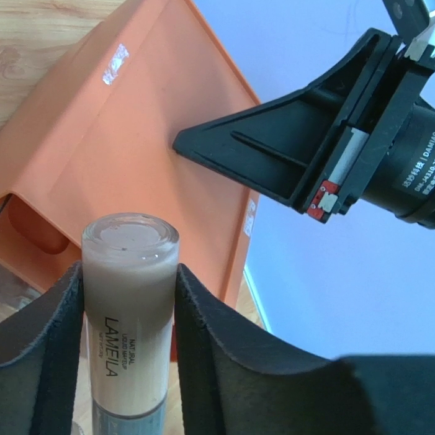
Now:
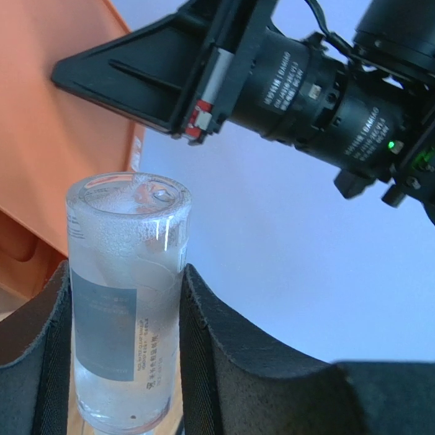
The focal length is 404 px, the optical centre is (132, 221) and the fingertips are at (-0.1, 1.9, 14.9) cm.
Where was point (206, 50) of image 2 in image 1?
[337, 128]
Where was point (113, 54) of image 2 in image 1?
[236, 126]
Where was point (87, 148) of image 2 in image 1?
[200, 212]
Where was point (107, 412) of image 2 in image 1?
out of view
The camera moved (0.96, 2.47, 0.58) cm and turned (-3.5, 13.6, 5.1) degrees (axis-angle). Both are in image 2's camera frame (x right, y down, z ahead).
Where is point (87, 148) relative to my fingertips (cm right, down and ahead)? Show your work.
Same point in image 1: (200, 212)
Lens distortion: small
Without the rotation = (200, 212) rotated by (3.5, -13.6, -5.1) degrees = (101, 186)
Parallax in y = 186 - 148 = 38 px
Pixels from centre = 186 - 221 = -35 px
Depth = (focal length * move down - pixels from centre * move ahead) / parallax = (404 * 2.47 - (-35) * 0.58) / 38 = (997.88 - (-20.3)) / 38 = 1018.18 / 38 = 26.8 cm
Right of the camera = (x - centre x) * depth / focal length = (87 - 132) * 26.8 / 404 = -3.0 cm
Down from the camera = (y - centre y) * depth / focal length = (148 - 221) * 26.8 / 404 = -4.8 cm
From the fingertips = (right, down, depth) - fingertips = (-3.0, -4.8, 26.8) - (-0.1, 1.9, 14.9) = (-2.9, -6.7, 11.9) cm
Would the fingertips close on that exact spot? no
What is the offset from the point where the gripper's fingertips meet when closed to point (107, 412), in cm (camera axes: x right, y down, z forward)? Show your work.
Same point in image 1: out of view, so can't triangulate
Depth ≈ 13.9 cm
Right of the camera = (x - centre x) * depth / focal length = (107 - 132) * 13.9 / 404 = -0.9 cm
Down from the camera = (y - centre y) * depth / focal length = (412 - 221) * 13.9 / 404 = 6.6 cm
From the fingertips = (right, down, depth) - fingertips = (-0.9, 6.6, 13.9) - (-0.1, 1.9, 14.9) = (-0.8, 4.7, -1.0) cm
Would the fingertips close on that exact spot? no
